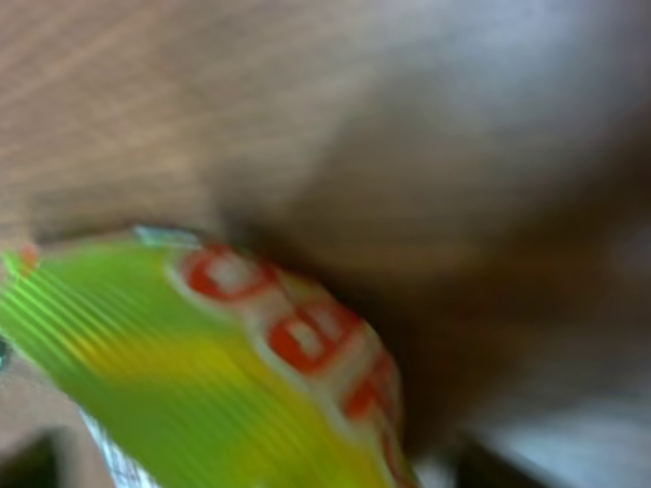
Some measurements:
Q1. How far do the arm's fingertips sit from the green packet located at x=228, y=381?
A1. 2.3cm

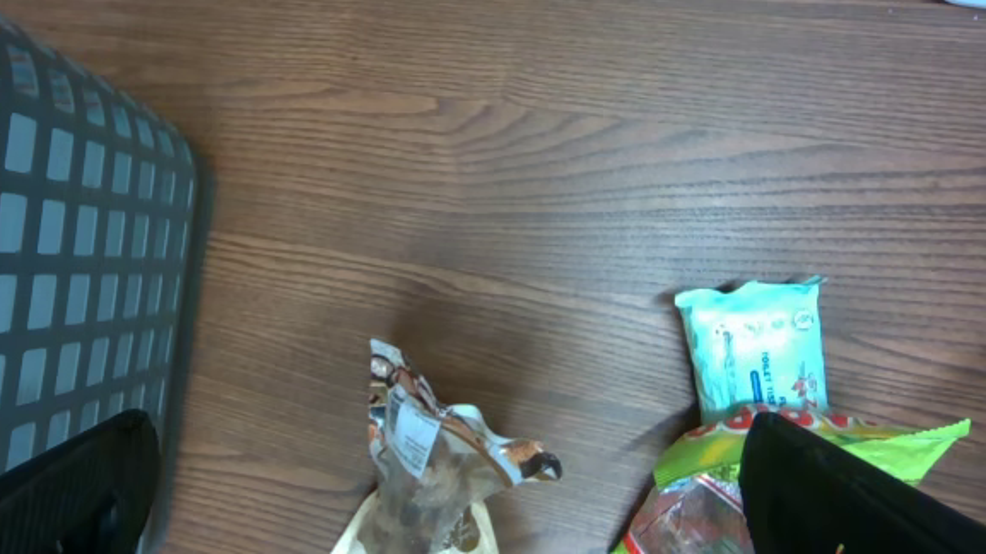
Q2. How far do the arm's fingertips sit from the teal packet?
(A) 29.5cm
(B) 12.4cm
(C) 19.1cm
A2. A

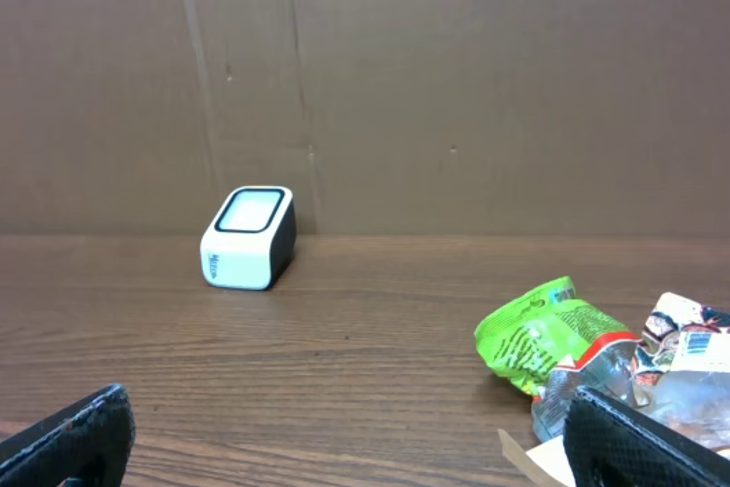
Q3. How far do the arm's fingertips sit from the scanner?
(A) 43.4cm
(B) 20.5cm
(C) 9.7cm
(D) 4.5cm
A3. A

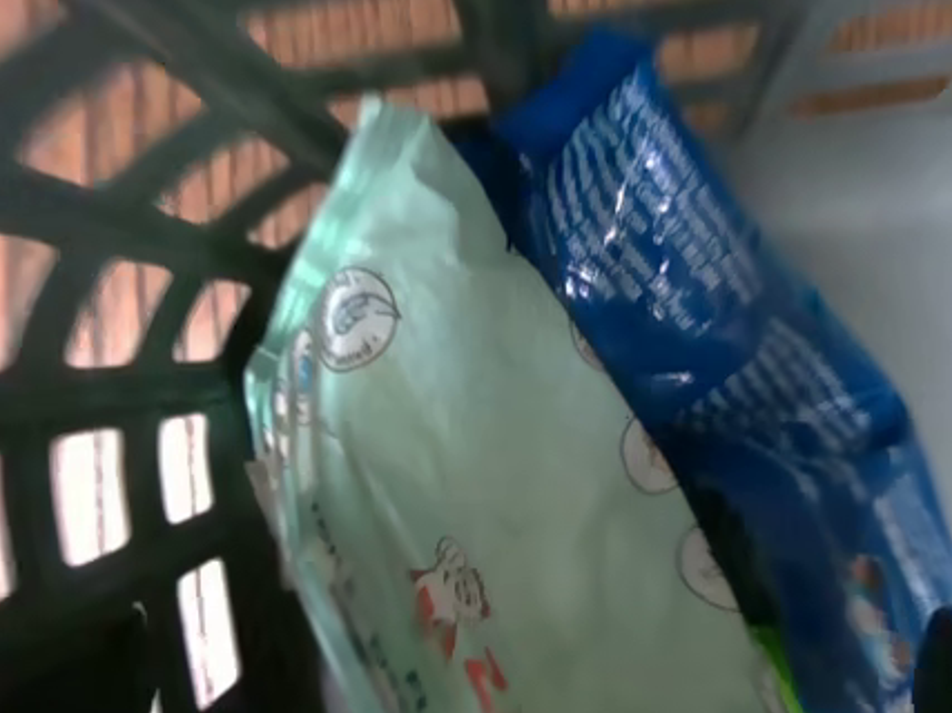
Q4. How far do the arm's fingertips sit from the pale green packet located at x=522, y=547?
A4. 1.4cm

